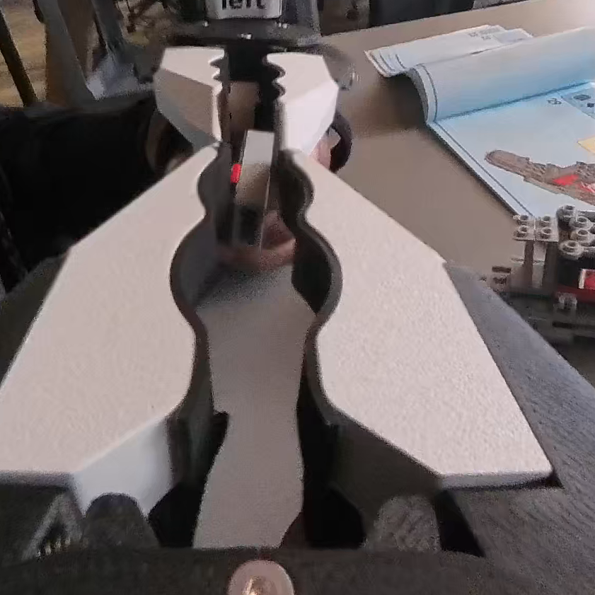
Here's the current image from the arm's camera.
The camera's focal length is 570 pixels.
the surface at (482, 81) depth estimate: 39 centimeters
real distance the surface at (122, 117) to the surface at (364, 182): 16 centimeters
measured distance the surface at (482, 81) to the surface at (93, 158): 27 centimeters
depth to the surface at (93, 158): 33 centimeters
